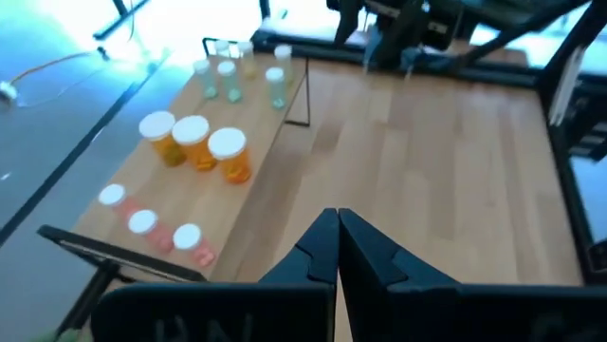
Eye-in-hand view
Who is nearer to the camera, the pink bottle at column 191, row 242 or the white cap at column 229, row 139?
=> the pink bottle
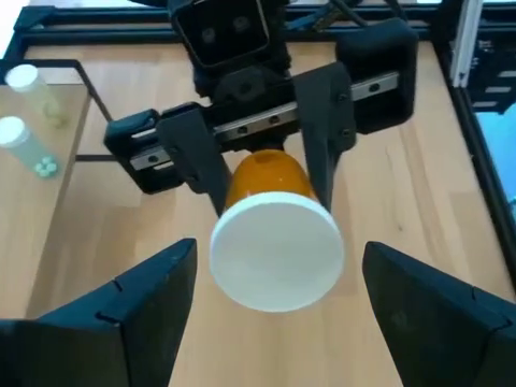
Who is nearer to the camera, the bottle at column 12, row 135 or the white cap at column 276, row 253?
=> the white cap
